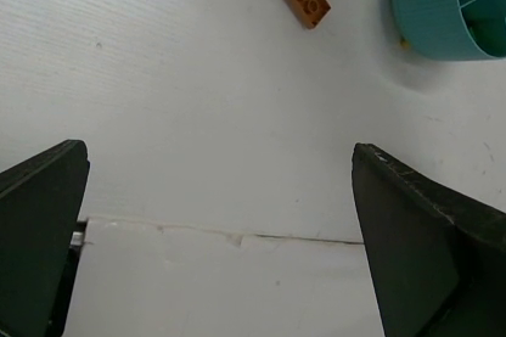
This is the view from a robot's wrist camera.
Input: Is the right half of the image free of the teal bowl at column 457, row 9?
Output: no
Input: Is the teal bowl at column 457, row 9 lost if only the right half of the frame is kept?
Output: no
